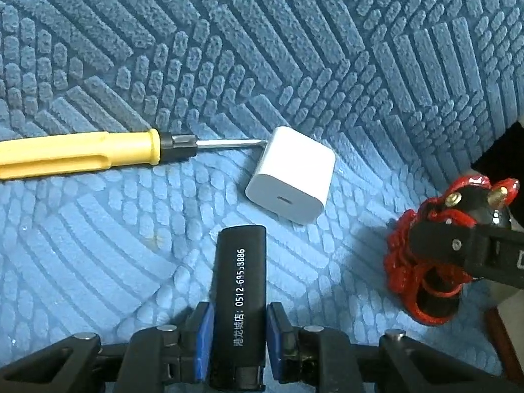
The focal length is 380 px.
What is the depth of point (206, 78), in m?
0.178
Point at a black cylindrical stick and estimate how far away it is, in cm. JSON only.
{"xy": [242, 271], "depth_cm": 16.4}
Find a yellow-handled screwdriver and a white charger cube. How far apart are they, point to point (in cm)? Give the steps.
Yellow-handled screwdriver: at (77, 153), depth ≈ 17.2 cm
White charger cube: at (291, 183), depth ≈ 19.2 cm
Difference across the image ≈ 10.9 cm
Depth difference = 19.2 - 17.2 = 2.0 cm
Total distance = sqrt(difference across the image^2 + depth difference^2) = sqrt(10.9^2 + 2.0^2) = 11.1 cm
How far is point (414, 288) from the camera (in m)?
0.197
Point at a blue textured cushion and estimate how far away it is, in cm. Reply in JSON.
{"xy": [192, 36], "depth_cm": 15.6}
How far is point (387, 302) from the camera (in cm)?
20.7
